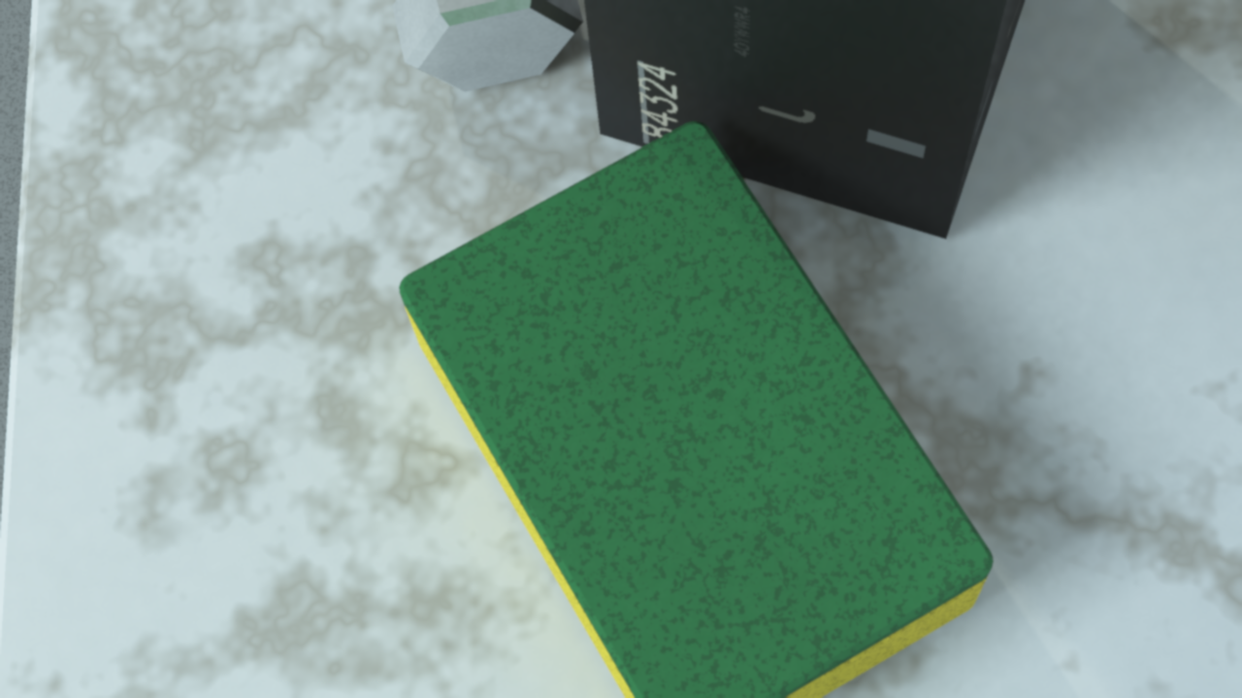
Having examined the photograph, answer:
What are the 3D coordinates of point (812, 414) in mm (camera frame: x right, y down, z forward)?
(34, 12, 378)

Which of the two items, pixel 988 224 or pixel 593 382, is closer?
pixel 593 382

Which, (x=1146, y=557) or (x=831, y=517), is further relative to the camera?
(x=1146, y=557)

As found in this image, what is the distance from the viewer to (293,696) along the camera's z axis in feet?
1.29

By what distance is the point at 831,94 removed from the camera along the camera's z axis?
0.38 m

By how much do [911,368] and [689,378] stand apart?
0.05 m

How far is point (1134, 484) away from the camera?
401 mm

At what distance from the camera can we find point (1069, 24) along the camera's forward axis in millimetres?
435

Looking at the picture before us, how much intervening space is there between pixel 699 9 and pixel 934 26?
0.143 feet

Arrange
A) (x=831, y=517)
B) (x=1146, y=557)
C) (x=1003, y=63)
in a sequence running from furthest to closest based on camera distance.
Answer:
1. (x=1003, y=63)
2. (x=1146, y=557)
3. (x=831, y=517)

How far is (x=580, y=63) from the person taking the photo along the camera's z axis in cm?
43.6

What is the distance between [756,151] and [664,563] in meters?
0.09

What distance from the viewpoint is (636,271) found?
0.39 metres

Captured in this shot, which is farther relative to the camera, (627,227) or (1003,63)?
(1003,63)

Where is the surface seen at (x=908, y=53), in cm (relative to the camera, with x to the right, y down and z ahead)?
(4.8, -4.9, 35.6)

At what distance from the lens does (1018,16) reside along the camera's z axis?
42.4 cm

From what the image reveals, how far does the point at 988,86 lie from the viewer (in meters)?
0.38

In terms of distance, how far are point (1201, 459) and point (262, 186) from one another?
19.0cm

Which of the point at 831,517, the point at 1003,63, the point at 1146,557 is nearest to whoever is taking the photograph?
the point at 831,517

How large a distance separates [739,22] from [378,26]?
10.3 centimetres

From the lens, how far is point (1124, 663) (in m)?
0.39

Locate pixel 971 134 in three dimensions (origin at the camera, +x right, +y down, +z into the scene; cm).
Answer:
(6.1, -3.8, 37.5)

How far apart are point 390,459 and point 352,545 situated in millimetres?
18
